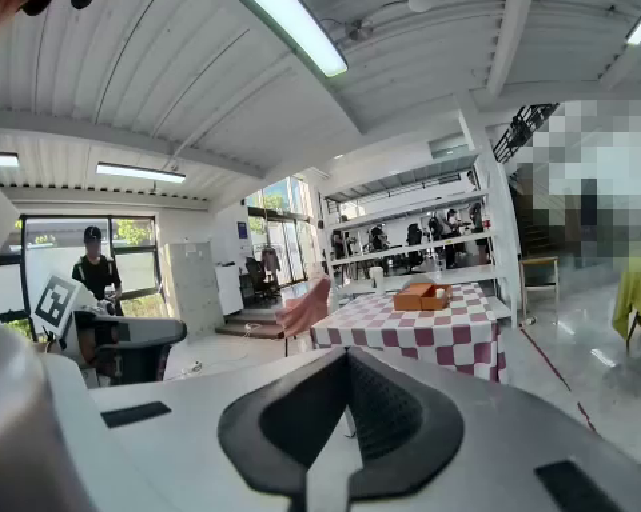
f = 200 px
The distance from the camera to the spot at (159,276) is 3739 mm.
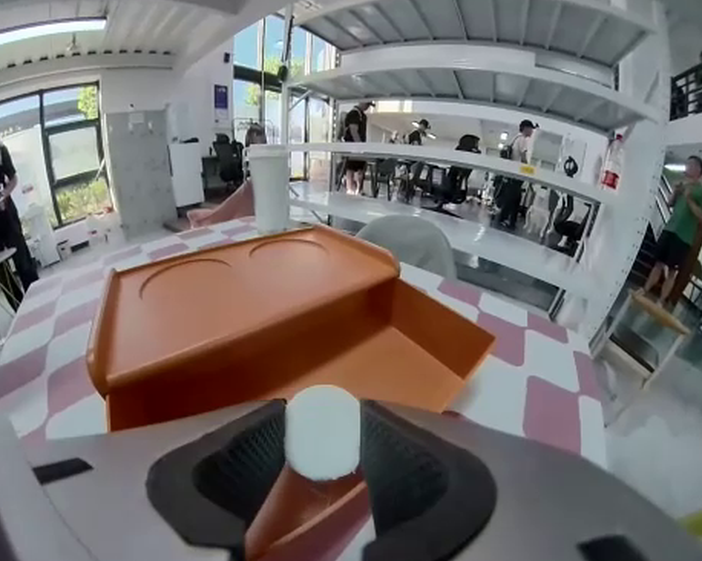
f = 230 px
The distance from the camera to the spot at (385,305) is 240 mm.
